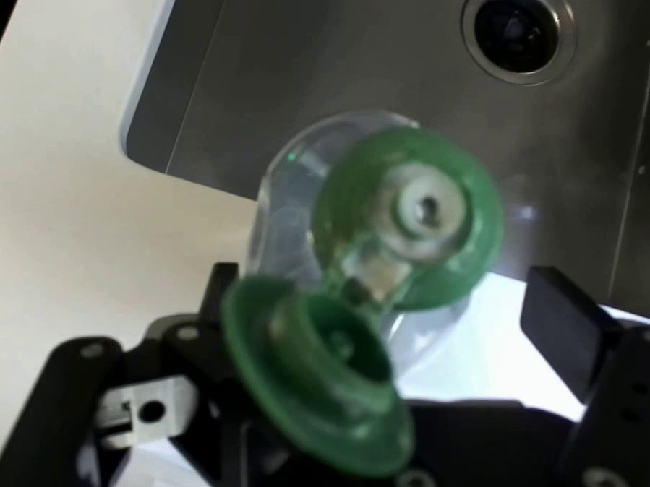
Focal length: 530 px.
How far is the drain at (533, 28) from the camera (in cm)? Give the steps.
Actual size ≈ 11.7 cm
Edges: (463, 28), (574, 28)
Size in the image = 574 - 463 = 111 px
Distance = focal length × actual size / size in the image = 530 × 11.7 / 111 = 55.9 cm
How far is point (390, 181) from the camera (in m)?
0.081
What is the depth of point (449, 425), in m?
0.091
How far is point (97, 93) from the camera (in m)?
0.308
